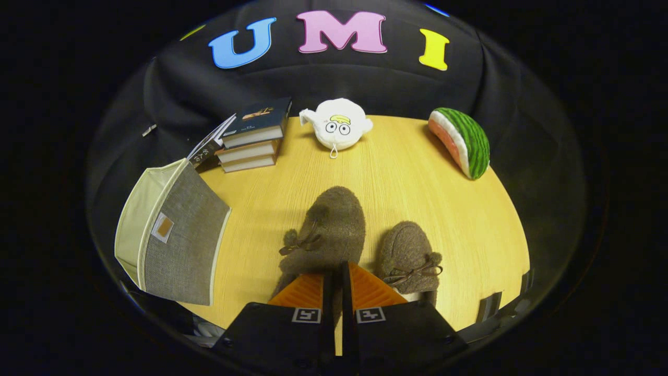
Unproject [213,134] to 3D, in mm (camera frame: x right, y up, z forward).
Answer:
(-367, 202, 371)

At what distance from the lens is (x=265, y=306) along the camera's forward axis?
6.5 cm

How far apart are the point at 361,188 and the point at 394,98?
0.598 meters

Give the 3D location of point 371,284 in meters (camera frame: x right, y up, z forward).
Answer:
(0.022, -0.071, 0.102)

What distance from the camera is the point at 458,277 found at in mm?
217

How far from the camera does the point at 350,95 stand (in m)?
0.634

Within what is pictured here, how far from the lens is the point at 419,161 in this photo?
42.0cm

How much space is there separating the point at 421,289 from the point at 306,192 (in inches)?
11.85

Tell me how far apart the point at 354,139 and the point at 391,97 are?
449mm

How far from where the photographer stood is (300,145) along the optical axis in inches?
19.23

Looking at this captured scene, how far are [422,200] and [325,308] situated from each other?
0.326 metres

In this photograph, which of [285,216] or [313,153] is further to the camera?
[313,153]

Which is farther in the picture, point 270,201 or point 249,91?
point 249,91

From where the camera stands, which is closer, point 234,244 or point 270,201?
point 234,244

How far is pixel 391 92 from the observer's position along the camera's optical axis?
61.2 centimetres

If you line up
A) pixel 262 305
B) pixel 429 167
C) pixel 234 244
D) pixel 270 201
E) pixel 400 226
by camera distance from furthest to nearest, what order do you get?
pixel 429 167, pixel 270 201, pixel 234 244, pixel 400 226, pixel 262 305

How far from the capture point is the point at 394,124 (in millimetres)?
567

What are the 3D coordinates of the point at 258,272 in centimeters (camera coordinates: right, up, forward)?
(-14.4, -15.9, 25.1)

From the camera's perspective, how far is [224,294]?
0.695 ft

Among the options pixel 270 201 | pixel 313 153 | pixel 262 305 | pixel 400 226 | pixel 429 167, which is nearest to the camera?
pixel 262 305

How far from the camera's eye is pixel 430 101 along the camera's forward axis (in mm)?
633

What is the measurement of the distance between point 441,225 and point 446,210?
0.047 metres

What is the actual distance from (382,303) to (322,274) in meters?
0.057
